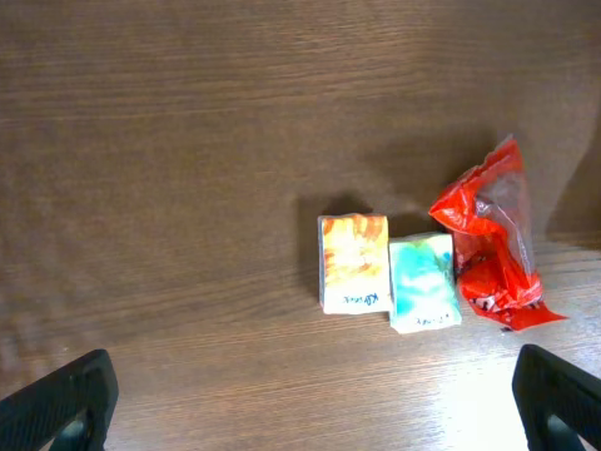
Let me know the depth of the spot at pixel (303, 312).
33.9 cm
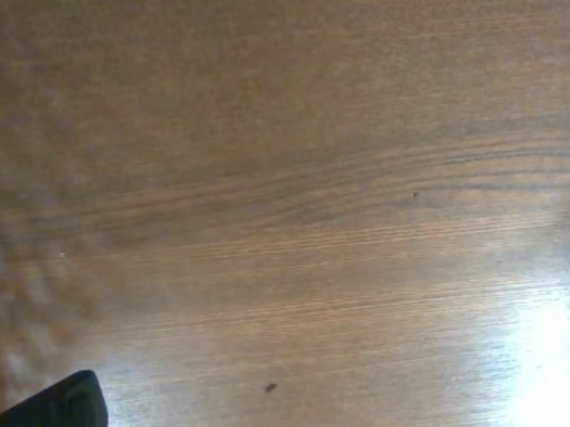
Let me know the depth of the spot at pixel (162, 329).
33.8 cm
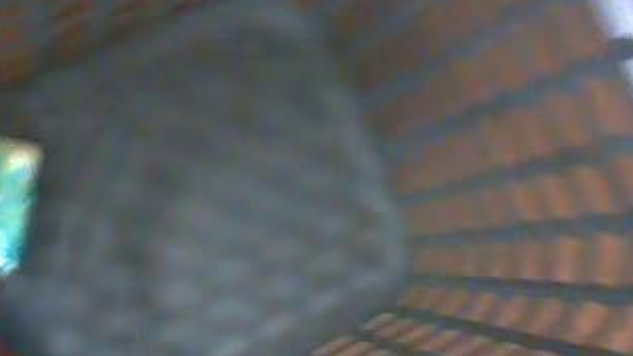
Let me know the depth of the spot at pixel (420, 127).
41.3 cm
